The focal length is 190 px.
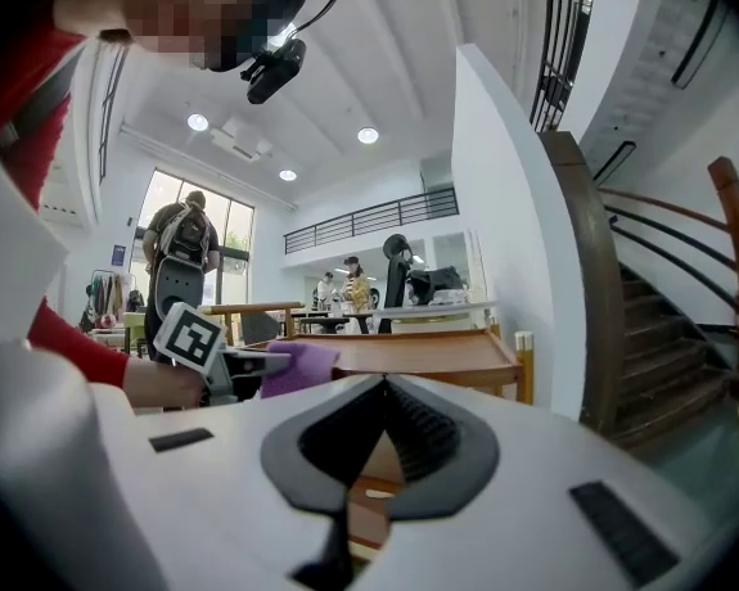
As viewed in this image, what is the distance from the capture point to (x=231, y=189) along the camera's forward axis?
4365 millimetres

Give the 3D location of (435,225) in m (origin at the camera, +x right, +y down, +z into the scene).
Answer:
(1.395, -1.495, 3.829)

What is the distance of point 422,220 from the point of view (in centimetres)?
399.0

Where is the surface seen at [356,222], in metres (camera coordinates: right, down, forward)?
(-0.350, -1.869, 4.793)

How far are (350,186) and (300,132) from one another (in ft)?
6.39

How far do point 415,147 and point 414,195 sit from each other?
1568 mm

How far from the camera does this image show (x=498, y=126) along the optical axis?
0.46 meters

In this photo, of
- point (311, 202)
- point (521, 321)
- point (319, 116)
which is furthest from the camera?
point (311, 202)

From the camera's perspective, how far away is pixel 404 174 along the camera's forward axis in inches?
171.62

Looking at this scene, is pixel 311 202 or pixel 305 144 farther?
pixel 311 202

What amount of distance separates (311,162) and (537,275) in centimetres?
602.0

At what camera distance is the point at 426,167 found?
4.37 meters

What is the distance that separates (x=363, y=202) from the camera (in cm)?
477.1

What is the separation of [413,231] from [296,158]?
3884mm

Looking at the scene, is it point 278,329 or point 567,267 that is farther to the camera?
point 278,329

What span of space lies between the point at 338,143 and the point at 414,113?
2.07 meters

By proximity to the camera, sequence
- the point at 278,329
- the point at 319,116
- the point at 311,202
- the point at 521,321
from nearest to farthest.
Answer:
the point at 521,321 → the point at 278,329 → the point at 319,116 → the point at 311,202

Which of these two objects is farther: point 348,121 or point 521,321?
point 348,121

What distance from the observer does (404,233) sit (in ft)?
13.55

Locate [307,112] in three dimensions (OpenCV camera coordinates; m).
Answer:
(-1.511, -4.111, 3.264)

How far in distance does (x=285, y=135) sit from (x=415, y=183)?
350.0cm

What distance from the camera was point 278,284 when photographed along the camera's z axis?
562.4 cm

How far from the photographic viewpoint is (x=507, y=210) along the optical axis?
64.6 cm
